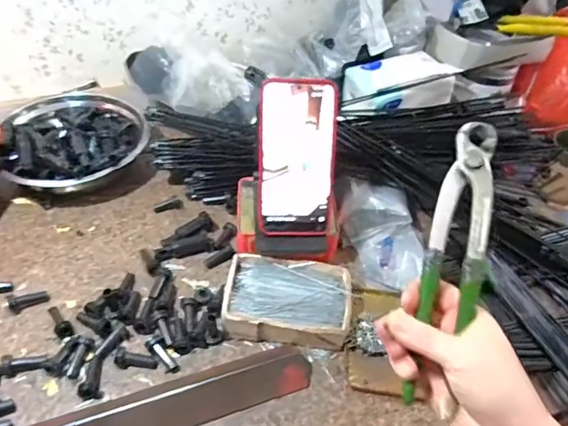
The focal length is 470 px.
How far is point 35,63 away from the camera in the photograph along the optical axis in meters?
0.683

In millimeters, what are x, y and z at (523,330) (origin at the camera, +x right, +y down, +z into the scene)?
(257, 126, 509)

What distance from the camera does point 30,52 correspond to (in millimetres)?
674

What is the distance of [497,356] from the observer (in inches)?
12.04

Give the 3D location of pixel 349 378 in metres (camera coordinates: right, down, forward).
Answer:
(0.065, 0.164, 0.469)

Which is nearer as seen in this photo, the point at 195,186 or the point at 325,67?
the point at 195,186

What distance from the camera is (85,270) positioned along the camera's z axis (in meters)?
0.540

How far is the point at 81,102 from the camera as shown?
25.88 inches

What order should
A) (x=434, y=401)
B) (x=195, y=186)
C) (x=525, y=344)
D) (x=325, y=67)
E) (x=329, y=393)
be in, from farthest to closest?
1. (x=325, y=67)
2. (x=195, y=186)
3. (x=525, y=344)
4. (x=329, y=393)
5. (x=434, y=401)

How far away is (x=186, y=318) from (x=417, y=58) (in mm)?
527

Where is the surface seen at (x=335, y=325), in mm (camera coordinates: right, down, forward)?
(51, 113, 473)

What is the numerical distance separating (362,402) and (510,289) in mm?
211

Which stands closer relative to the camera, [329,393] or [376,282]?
[329,393]

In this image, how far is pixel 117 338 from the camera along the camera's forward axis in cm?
47.6

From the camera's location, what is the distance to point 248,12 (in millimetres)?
766

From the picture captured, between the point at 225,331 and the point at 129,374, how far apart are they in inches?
3.94

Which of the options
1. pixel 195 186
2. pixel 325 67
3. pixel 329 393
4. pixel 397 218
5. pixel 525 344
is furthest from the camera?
pixel 325 67

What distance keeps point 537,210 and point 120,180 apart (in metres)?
0.584

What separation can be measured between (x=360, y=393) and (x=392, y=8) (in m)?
0.597

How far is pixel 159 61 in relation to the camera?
63.1 centimetres

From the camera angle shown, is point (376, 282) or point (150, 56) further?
point (150, 56)

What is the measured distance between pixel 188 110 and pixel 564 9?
2.296 ft

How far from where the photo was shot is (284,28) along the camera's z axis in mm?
802
